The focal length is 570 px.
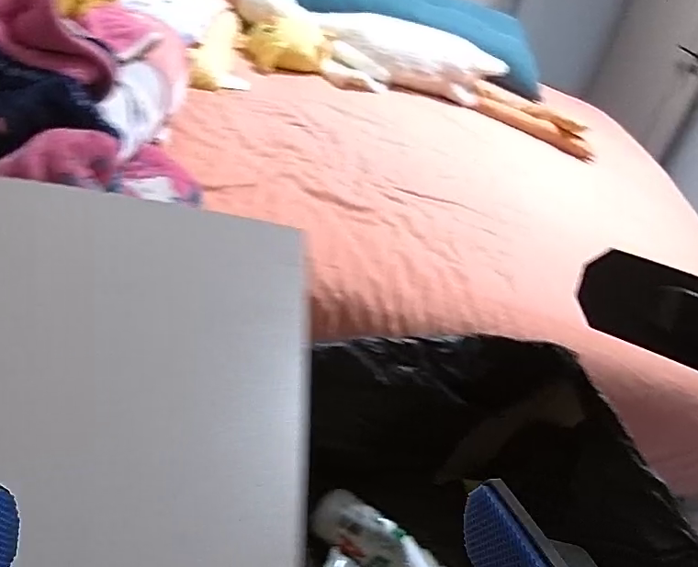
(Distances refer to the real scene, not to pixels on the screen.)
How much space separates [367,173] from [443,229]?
7.28 inches

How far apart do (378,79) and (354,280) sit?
32.17 inches

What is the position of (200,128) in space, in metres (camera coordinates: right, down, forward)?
(-0.271, -0.300, 1.023)

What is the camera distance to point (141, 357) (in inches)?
10.66

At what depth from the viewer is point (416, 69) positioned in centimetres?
147.5

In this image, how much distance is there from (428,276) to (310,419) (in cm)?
48.8

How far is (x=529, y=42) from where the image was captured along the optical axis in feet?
12.464

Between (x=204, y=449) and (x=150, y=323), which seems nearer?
(x=204, y=449)

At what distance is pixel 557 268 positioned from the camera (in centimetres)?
107.0

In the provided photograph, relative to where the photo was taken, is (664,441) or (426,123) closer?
(664,441)

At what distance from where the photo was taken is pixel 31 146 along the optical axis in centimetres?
41.7

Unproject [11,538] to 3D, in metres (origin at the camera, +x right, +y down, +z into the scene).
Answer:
(-0.066, 0.050, 0.090)

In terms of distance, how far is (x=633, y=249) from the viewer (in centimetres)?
125.7

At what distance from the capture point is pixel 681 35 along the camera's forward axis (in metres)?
2.272

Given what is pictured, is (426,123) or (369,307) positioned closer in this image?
(369,307)

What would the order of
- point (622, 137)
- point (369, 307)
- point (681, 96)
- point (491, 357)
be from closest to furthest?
point (491, 357) → point (369, 307) → point (622, 137) → point (681, 96)

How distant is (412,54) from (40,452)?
58.00 inches

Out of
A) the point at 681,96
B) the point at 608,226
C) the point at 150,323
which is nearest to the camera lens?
the point at 150,323

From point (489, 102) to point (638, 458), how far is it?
133.7 cm

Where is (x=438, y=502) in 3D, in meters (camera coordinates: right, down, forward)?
(0.108, 0.241, 0.601)

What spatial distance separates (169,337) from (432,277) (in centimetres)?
67.3

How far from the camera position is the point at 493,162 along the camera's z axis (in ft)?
4.356

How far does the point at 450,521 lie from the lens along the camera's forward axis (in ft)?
1.928
